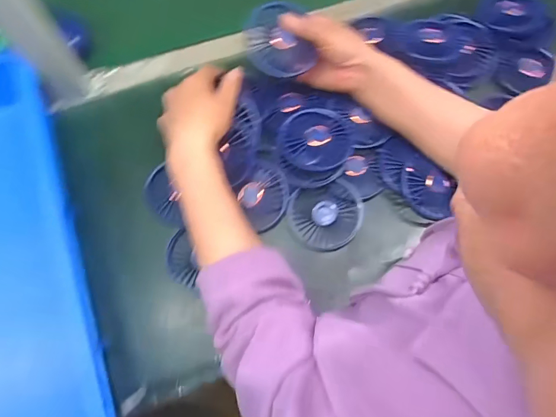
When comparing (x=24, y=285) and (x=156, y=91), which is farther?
(x=24, y=285)

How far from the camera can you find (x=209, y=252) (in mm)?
415

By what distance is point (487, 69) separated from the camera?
541mm

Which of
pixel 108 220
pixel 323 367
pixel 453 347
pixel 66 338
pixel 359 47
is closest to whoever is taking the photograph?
pixel 453 347

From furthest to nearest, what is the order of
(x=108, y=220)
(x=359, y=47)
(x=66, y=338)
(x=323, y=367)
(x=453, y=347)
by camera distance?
(x=66, y=338), (x=108, y=220), (x=359, y=47), (x=323, y=367), (x=453, y=347)

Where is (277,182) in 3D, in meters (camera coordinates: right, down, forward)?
(0.000, -0.031, 0.484)

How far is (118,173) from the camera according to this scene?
52.4 centimetres

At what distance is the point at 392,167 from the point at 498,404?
0.349 meters

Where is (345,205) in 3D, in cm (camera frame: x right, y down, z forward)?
(8.4, -0.4, 49.5)

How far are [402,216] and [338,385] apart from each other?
1.052ft

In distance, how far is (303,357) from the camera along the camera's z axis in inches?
11.17

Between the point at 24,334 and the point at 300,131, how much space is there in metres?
0.493

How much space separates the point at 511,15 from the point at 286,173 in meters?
0.404

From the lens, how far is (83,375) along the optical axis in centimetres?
54.6

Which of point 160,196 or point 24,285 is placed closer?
point 160,196

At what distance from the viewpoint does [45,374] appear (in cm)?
55.4

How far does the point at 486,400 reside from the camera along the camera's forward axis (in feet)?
0.612

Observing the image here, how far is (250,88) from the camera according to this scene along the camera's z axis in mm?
525

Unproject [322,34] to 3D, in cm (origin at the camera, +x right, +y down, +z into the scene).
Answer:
(5.2, -20.3, 46.3)

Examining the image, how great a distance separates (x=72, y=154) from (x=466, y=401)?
0.499 meters

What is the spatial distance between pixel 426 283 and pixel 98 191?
1.368 ft

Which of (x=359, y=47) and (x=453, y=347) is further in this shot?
(x=359, y=47)

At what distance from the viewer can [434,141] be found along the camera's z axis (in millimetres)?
473
